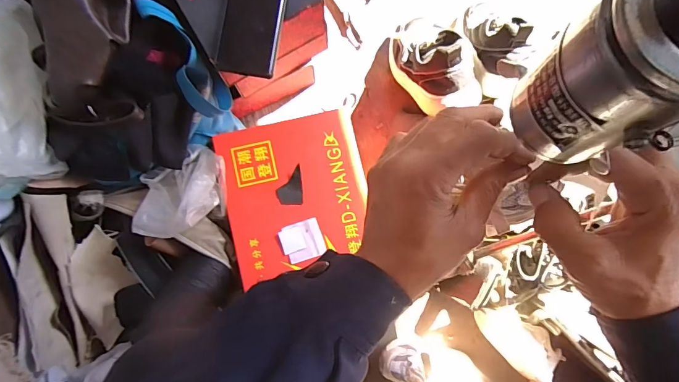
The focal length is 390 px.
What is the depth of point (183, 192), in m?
0.548
